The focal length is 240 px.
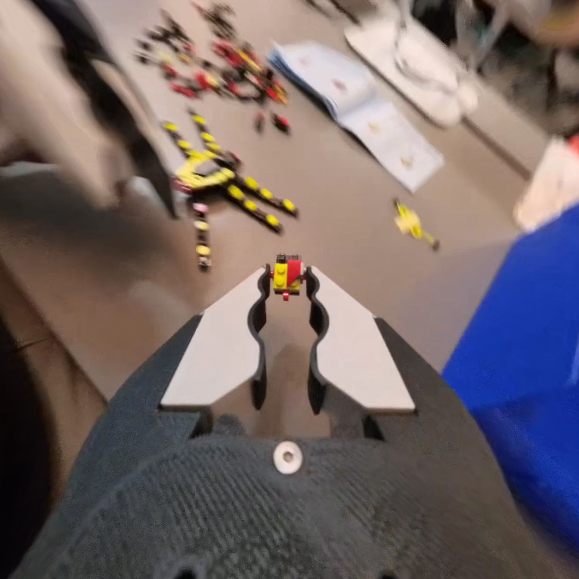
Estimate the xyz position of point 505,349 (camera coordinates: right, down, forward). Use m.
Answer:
(0.154, 0.043, 0.173)

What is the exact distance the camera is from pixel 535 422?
0.728 feet

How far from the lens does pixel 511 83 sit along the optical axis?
2.333 meters

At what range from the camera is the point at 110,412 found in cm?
6.2

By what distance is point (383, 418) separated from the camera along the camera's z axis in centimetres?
6.1

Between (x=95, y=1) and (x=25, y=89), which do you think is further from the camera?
(x=95, y=1)

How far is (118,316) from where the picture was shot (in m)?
0.170

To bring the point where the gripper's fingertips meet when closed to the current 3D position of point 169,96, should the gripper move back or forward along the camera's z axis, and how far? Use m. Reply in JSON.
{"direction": "forward", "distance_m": 0.102}

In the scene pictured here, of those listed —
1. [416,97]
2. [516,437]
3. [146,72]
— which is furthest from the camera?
[416,97]

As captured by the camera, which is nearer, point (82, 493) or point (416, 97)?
point (82, 493)

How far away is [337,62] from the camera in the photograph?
0.338m

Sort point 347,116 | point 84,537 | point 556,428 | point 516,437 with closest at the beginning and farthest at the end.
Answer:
point 84,537 < point 516,437 < point 556,428 < point 347,116

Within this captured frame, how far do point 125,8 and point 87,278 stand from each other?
34.3cm

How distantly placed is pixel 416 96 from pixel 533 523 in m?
0.522

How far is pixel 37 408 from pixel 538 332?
1.046ft

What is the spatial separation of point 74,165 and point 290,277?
10.5 centimetres

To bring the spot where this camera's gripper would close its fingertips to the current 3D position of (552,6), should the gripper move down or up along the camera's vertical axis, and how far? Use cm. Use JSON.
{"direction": "up", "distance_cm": 27.6}

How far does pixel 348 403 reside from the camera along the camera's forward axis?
0.216ft

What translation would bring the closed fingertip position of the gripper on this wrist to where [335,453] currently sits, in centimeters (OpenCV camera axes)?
(1.0, 4.8, -10.2)

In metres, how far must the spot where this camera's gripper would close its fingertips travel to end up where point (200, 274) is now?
0.084

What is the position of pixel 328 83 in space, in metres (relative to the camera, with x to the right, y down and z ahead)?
(0.050, -0.264, 0.312)

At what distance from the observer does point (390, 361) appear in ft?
0.248

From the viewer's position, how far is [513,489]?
19.2cm

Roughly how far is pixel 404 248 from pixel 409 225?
34 millimetres

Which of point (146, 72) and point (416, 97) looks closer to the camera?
point (146, 72)

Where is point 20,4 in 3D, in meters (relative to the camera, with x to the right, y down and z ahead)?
(-0.112, -0.119, 0.101)

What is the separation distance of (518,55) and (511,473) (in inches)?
160.42
